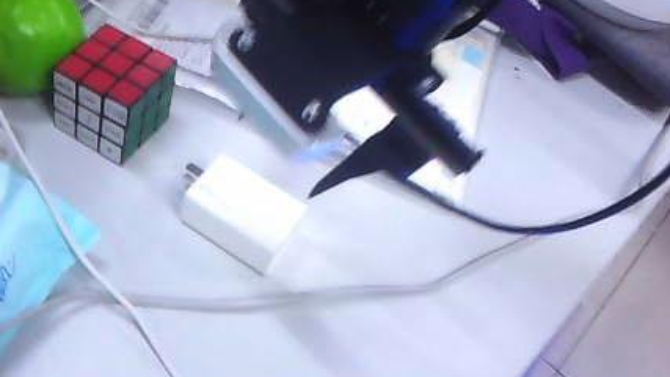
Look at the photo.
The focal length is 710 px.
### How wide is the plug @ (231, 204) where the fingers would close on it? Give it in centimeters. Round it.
Approx. 7 centimeters.

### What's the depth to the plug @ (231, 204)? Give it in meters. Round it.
Approx. 0.45 meters.

